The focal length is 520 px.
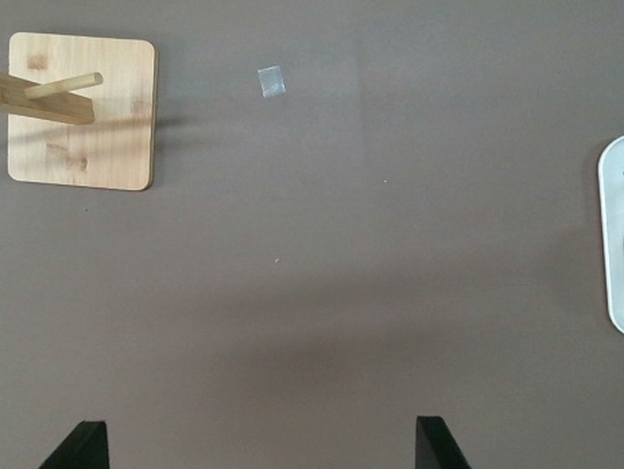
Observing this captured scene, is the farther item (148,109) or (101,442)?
(148,109)

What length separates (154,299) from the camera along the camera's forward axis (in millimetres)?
586

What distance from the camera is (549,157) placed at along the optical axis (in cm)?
55.7

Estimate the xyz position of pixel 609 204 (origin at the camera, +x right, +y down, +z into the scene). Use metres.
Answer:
(0.315, -0.032, 0.559)

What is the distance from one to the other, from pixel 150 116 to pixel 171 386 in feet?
0.999

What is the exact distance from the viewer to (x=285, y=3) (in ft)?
1.791

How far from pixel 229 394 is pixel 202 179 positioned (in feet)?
0.806

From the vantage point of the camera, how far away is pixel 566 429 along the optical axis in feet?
1.935

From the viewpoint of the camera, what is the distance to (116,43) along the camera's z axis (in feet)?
1.797

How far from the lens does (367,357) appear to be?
58.7cm

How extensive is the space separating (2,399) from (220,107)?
1.412ft

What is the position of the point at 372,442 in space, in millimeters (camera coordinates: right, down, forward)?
(69, 238, 598)

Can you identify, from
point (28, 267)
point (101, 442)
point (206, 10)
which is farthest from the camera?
point (28, 267)

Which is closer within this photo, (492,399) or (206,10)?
(206,10)

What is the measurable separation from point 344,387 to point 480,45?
39.8cm

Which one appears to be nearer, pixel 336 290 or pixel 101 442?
pixel 101 442

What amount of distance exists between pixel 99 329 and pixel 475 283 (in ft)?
1.399

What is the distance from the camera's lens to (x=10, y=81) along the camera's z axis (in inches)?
16.08

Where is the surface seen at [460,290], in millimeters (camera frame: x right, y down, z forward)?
(162, 61, 575)

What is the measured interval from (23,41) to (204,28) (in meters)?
0.196

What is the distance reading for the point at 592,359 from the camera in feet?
1.903

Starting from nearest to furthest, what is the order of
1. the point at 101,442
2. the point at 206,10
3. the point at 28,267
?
the point at 101,442
the point at 206,10
the point at 28,267

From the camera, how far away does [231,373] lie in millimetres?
593
